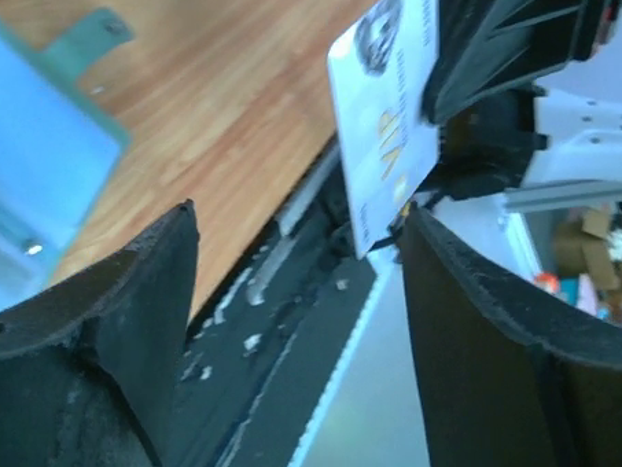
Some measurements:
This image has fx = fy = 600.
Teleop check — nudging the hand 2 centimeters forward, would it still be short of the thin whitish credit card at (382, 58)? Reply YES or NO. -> YES
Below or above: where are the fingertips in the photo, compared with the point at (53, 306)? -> above
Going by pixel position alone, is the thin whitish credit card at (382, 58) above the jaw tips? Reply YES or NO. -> YES
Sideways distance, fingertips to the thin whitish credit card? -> 2.2 centimeters to the right
